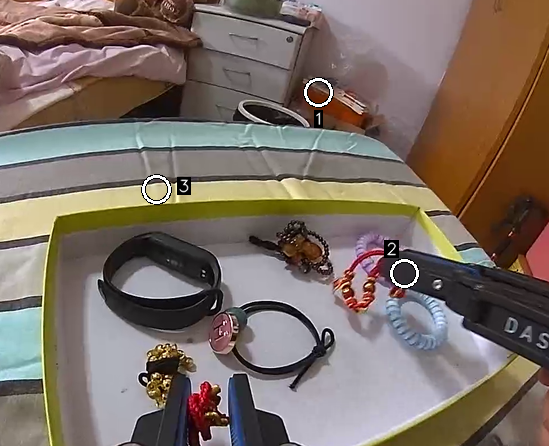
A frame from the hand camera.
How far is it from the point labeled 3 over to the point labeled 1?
129.1 centimetres.
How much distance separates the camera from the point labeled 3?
25.6 centimetres.
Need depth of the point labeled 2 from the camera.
18.3 centimetres.
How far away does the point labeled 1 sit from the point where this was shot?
140.0 centimetres.
